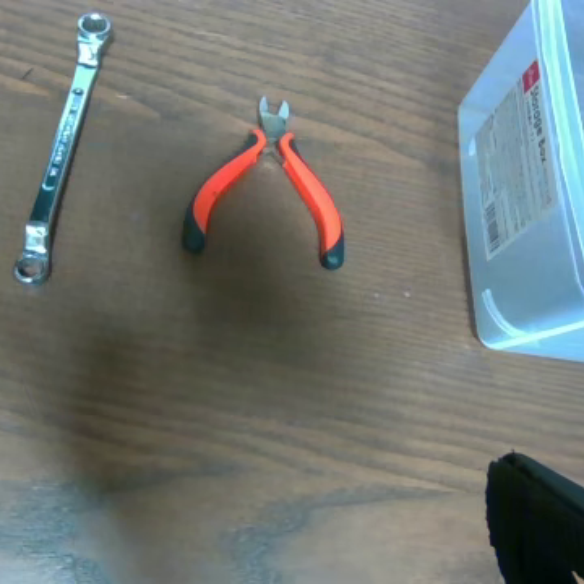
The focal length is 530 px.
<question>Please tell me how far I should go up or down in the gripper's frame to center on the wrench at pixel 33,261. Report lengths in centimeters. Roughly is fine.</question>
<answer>down by 3</answer>
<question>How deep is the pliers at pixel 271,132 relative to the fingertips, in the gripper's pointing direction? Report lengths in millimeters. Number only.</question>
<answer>244</answer>
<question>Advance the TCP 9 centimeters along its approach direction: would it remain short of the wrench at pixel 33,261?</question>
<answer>Yes</answer>
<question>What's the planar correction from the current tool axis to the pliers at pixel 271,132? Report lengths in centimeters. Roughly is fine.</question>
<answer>right by 2; up by 2</answer>
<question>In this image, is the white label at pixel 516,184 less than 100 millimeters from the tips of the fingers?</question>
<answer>No</answer>
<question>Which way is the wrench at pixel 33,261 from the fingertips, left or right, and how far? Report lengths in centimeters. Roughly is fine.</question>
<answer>left by 10</answer>
